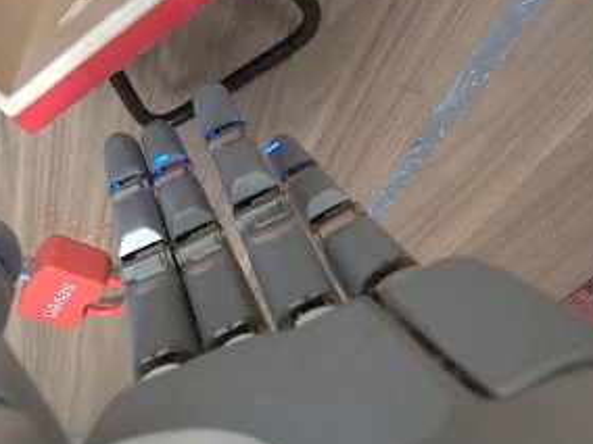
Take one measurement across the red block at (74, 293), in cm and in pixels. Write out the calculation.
True size: about 6.6 cm
Edges: (63, 328), (90, 247)
Size in pixels = sqrt((90 - 63)^2 + (328 - 247)^2) = 85 px
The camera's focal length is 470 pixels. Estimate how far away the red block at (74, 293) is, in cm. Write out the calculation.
Depth = focal length * true size / size in pixels = 470 * 6.6 / 85 = 36.5 cm
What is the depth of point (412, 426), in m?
0.058
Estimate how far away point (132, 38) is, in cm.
16.2
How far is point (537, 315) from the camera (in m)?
0.066
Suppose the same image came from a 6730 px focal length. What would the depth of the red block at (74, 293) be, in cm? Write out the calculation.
Depth = focal length * true size / size in pixels = 6730 * 6.6 / 85 = 522.6 cm
